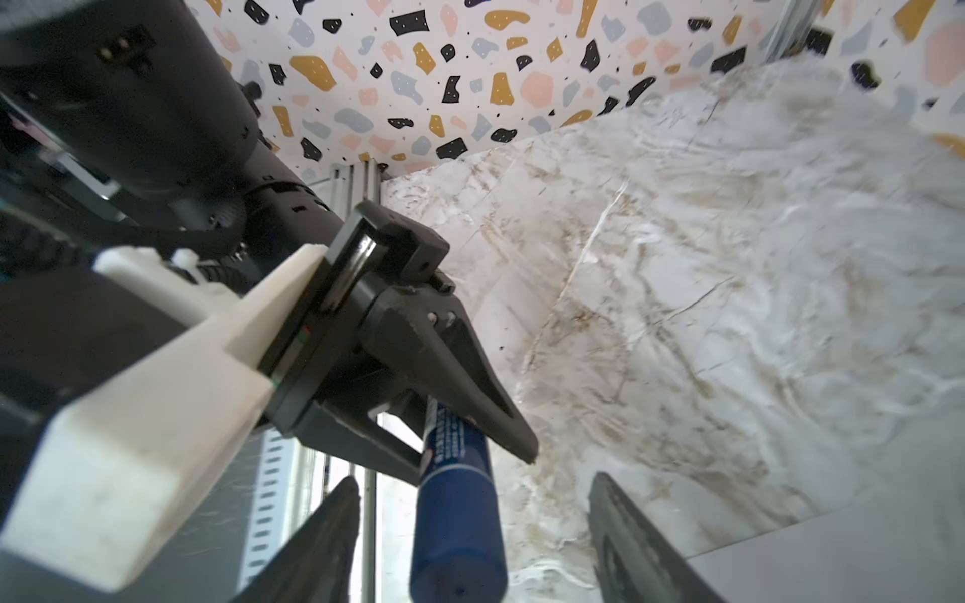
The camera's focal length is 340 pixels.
**Question:** What offset, measured in the gripper's frame, separates the fingertips from the dark blue glue stick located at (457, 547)?
**Answer:** 0.3 cm to the left, 0.0 cm down and 1.3 cm back

